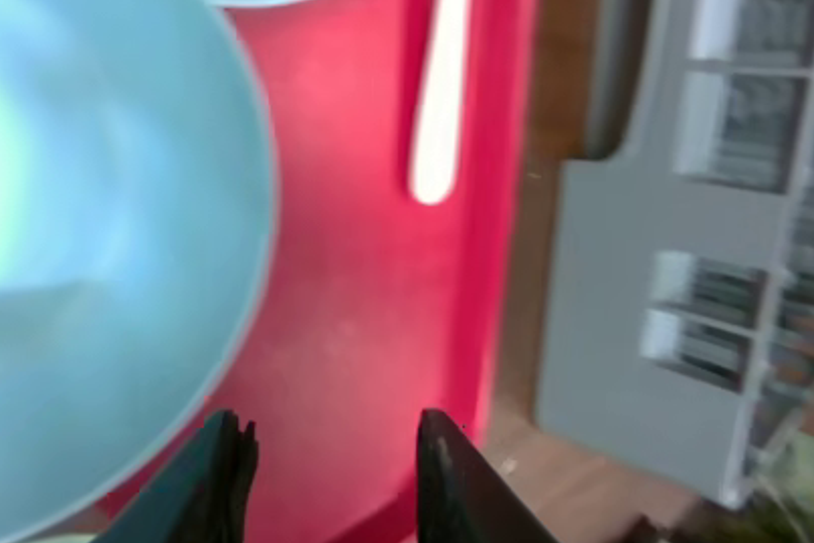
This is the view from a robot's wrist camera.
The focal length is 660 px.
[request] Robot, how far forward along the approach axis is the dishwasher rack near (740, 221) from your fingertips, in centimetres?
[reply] 18.5 centimetres.
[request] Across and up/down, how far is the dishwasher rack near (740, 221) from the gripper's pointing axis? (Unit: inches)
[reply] Right: 7.0 inches / down: 2.3 inches.
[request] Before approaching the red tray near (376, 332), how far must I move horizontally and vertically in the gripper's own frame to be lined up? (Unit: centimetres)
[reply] Right: 1.7 centimetres / down: 8.4 centimetres.
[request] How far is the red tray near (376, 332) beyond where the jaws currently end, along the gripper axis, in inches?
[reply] 5.5 inches.
